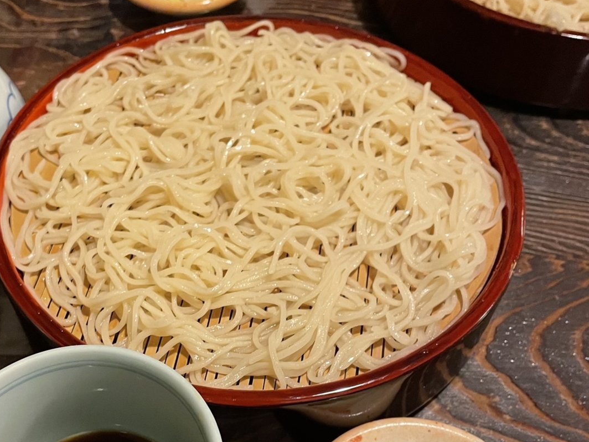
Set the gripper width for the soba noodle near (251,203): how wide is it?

193 mm

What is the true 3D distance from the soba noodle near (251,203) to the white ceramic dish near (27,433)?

132 mm

